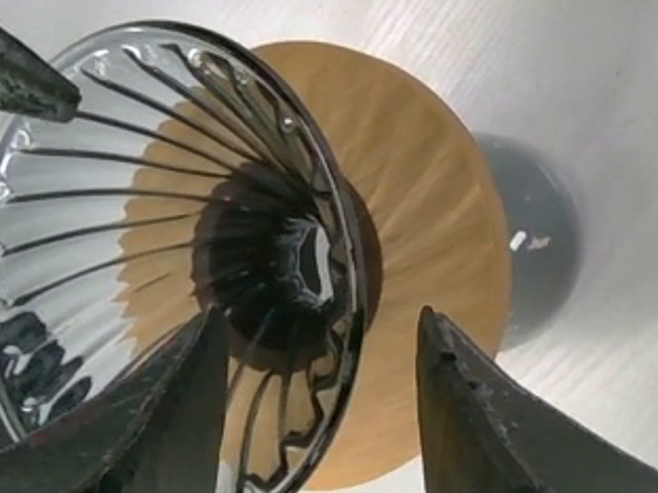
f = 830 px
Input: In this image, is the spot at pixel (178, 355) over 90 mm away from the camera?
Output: yes
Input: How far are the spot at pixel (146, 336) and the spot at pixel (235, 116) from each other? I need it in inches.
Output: roughly 2.8 in
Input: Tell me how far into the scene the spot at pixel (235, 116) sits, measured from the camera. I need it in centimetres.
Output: roughly 19.2 cm
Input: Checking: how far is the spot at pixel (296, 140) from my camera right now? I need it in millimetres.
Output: roughly 158 mm
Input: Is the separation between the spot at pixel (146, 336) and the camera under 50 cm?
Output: yes
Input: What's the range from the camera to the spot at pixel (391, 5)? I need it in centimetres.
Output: roughly 35.5 cm
